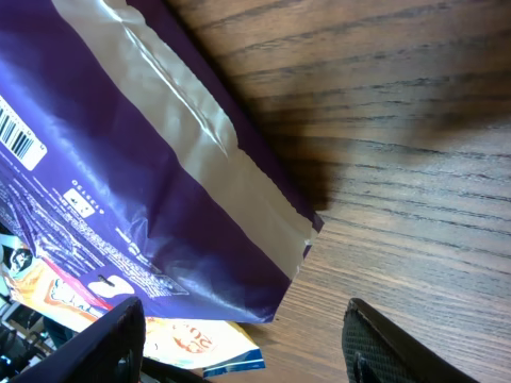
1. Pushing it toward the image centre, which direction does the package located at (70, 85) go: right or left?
right
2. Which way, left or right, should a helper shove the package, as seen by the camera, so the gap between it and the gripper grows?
left
